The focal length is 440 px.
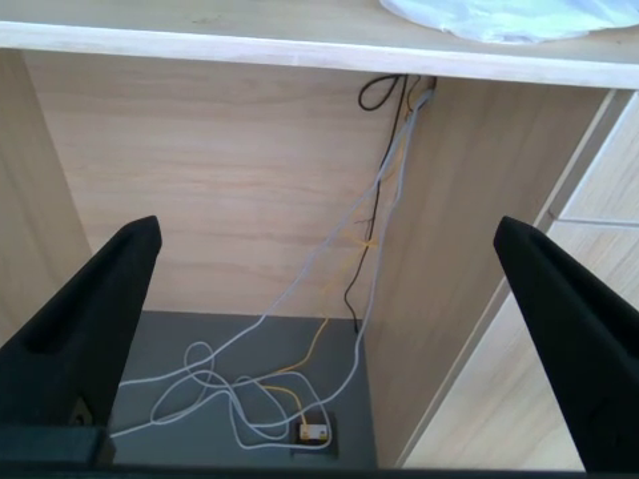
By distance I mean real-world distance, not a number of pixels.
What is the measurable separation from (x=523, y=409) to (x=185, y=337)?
84.9cm

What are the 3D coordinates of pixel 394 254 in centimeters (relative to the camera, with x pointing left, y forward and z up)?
(-16.1, 96.4, -3.4)

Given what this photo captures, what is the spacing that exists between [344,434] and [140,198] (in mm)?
740

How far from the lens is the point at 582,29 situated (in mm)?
356

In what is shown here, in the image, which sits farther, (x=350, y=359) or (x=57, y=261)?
(x=350, y=359)

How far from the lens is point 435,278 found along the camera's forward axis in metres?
0.723

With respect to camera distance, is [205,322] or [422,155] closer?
[422,155]

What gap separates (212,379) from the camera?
3.657ft

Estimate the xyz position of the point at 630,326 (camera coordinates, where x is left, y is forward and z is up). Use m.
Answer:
(-0.063, 0.093, -0.018)

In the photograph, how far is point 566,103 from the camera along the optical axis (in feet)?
1.401

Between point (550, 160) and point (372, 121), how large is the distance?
1.577ft

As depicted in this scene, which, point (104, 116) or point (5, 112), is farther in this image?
point (104, 116)

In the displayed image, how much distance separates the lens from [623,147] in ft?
1.263

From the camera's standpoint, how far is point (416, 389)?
78.8cm

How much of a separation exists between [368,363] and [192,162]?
67.4cm

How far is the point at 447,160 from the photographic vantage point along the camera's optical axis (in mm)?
702

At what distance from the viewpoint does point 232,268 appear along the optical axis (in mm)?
1137

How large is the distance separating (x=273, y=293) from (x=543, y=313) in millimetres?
1122

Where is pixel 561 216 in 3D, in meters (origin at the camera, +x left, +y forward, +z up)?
(-0.232, 0.434, 0.022)

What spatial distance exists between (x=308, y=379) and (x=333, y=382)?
0.066m

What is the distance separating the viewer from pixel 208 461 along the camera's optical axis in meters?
1.009

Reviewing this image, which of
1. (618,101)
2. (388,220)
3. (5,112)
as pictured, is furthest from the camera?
(388,220)

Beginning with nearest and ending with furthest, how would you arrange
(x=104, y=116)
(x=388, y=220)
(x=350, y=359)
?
1. (x=104, y=116)
2. (x=388, y=220)
3. (x=350, y=359)
